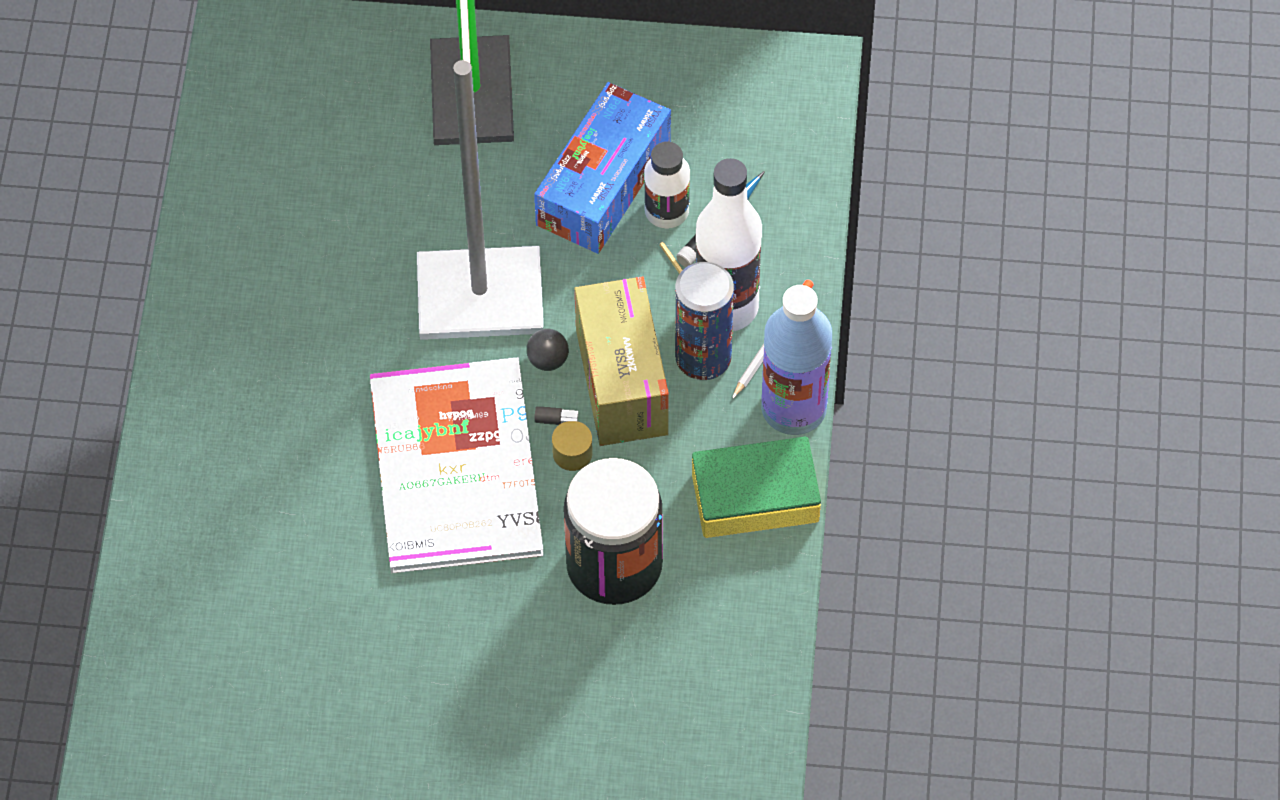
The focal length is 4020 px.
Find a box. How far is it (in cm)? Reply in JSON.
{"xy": [621, 361], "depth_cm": 369.2}
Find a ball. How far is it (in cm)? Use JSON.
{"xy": [547, 349], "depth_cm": 374.7}
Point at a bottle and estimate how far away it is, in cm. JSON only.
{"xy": [666, 186], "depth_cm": 379.5}
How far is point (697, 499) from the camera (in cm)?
369.5
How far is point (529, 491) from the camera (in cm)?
370.0
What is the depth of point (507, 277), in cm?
381.2
